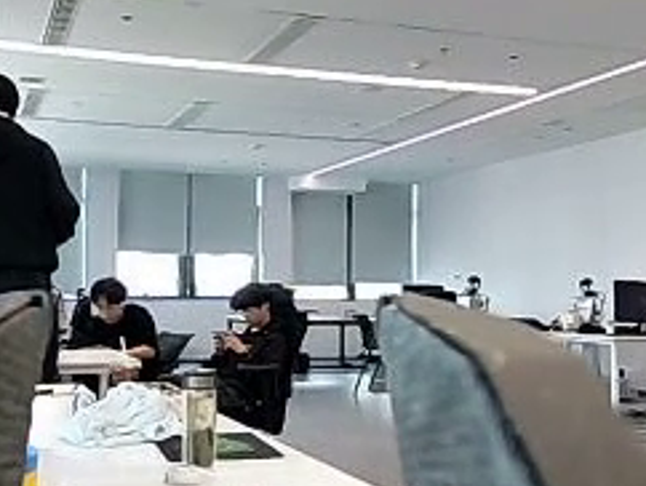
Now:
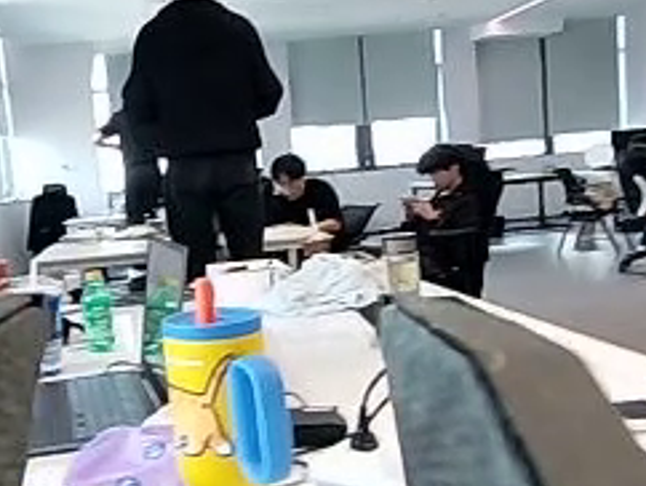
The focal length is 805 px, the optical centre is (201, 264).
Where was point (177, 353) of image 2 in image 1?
out of view
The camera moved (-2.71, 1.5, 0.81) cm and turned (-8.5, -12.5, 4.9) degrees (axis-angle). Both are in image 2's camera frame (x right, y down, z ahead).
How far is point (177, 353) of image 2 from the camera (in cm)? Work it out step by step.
In image 1: out of view, so can't triangulate
Depth ≈ 63.7 cm
